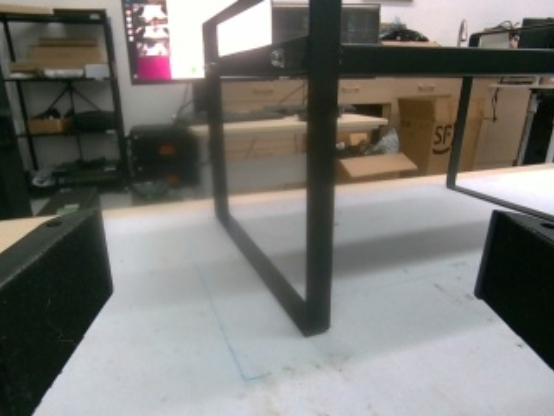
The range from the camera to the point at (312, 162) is 17.6 cm.
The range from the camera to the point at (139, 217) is 38.9 cm.
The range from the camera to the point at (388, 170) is 239.0 cm.
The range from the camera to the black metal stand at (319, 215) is 18.6 cm.
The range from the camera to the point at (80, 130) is 257.6 cm.
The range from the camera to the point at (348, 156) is 263.3 cm.
